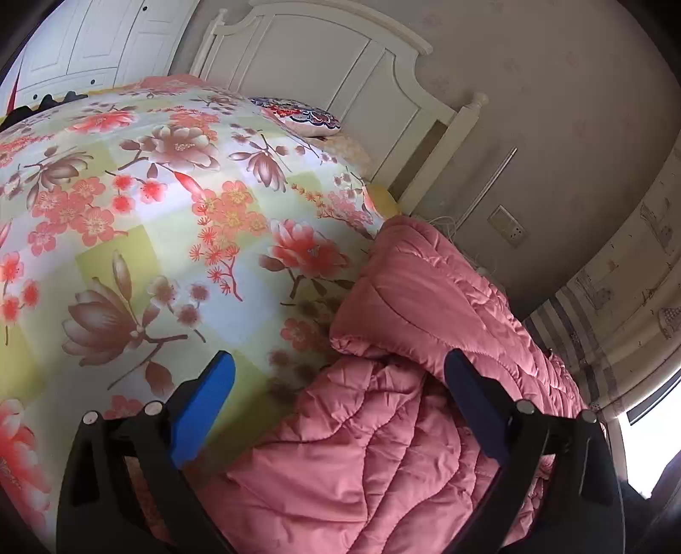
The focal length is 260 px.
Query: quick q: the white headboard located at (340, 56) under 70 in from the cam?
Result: Yes.
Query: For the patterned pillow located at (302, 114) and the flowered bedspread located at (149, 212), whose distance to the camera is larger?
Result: The patterned pillow.
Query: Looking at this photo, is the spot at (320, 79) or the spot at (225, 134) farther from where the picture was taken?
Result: The spot at (320, 79).
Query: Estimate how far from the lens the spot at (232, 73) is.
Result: 39.4 in.
